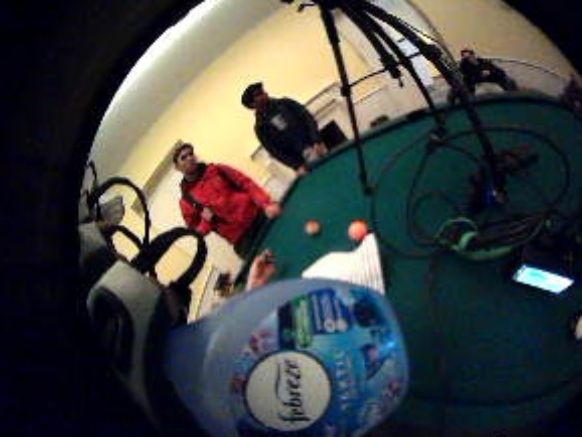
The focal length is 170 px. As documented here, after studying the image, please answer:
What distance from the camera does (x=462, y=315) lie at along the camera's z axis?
0.438 ft

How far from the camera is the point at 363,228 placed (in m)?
0.412

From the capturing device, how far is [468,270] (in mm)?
161

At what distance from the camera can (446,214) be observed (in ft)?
0.839

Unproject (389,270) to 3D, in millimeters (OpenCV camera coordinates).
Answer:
(223, 125, 323)

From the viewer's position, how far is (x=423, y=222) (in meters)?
0.303

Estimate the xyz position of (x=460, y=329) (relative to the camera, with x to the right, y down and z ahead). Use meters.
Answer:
(0.260, 0.193, 0.123)

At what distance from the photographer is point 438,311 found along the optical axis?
17.9cm

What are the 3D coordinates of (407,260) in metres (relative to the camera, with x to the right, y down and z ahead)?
(0.255, 0.097, 0.294)

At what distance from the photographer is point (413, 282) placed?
10.00 inches

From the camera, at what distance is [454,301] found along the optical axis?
0.528 ft

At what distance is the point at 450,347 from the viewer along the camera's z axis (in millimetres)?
119
